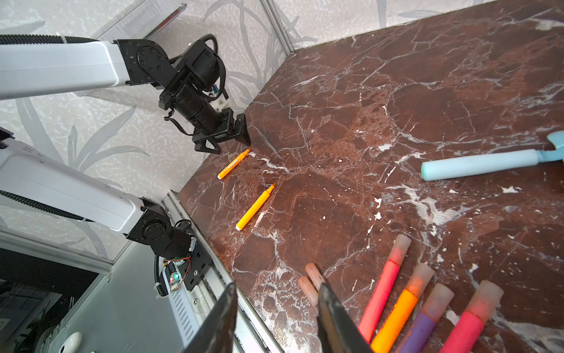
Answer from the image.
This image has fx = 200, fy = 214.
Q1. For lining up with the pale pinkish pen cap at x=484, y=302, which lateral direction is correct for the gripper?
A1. right

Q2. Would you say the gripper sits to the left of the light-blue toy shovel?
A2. yes

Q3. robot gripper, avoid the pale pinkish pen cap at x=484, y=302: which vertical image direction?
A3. up

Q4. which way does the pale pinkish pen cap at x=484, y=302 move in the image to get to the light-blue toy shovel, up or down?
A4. up

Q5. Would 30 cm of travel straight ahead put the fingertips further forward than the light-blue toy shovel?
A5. yes

